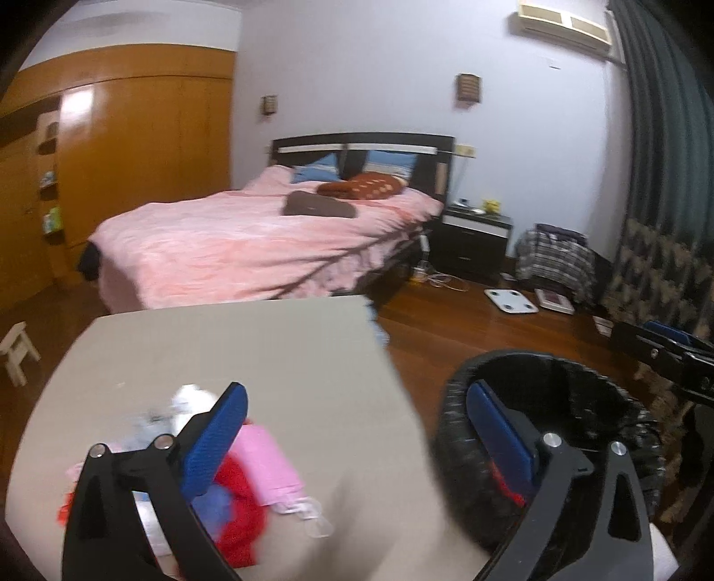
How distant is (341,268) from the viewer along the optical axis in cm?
102.4

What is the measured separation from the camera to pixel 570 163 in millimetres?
1367

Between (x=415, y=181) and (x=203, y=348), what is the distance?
2044mm

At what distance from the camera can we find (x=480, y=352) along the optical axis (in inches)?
44.94

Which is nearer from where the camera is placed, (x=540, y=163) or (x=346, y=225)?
(x=346, y=225)

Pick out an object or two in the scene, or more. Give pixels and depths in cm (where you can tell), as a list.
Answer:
- small stool [16, 353]
- dark nightstand [473, 242]: 169.6 cm
- bin [536, 357]: 34.6 cm
- pink bed [249, 242]: 73.3 cm
- white scale [511, 301]: 155.6 cm

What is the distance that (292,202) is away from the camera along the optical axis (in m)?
1.129

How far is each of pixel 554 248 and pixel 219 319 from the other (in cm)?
196.0

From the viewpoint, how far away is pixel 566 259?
1.473 m

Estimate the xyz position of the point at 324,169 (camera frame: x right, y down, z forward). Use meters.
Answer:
(-0.284, -1.178, 2.178)

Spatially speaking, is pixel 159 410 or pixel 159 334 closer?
pixel 159 410

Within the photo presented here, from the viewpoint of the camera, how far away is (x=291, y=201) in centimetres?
113.6

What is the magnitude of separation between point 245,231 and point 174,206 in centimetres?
108.5

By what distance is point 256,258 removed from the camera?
2.331 ft

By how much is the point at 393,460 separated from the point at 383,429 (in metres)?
0.039

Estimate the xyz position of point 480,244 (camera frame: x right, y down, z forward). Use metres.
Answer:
(0.830, -0.402, 1.676)

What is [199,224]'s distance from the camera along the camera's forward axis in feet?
2.820

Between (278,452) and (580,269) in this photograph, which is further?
(580,269)
